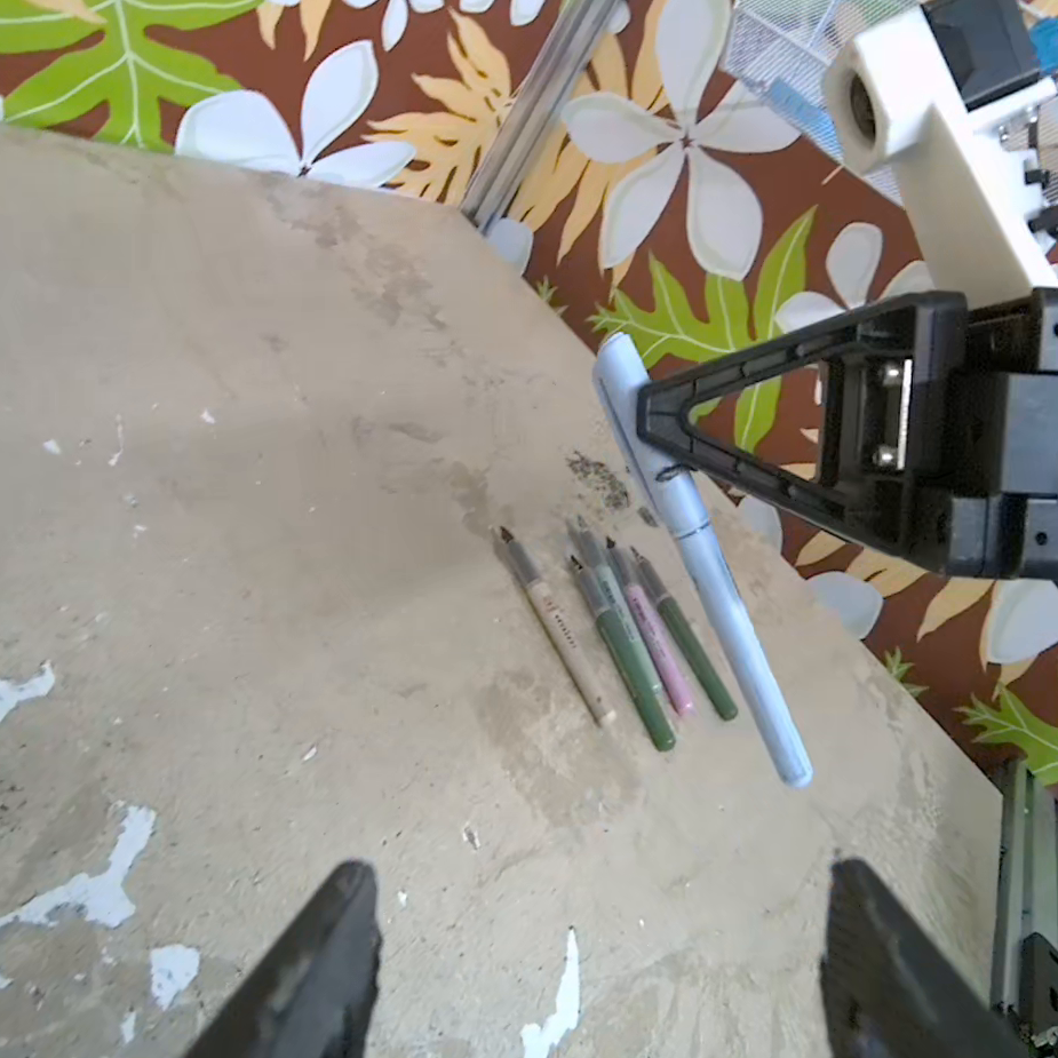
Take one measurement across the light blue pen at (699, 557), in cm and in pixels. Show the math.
Physical span ≈ 13.6 cm
Endpoints: (604, 342), (800, 786)
Apparent span = sqrt((800 - 604)^2 + (786 - 342)^2) = 485 px
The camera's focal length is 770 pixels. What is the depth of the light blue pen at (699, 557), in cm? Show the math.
Depth = focal length * physical span / apparent span = 770 * 13.6 / 485 = 21.6 cm
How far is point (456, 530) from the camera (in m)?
0.432
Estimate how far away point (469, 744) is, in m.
0.337
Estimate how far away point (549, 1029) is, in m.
0.273
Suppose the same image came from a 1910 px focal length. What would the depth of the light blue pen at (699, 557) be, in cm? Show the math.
Depth = focal length * physical span / apparent span = 1910 * 13.6 / 485 = 53.6 cm
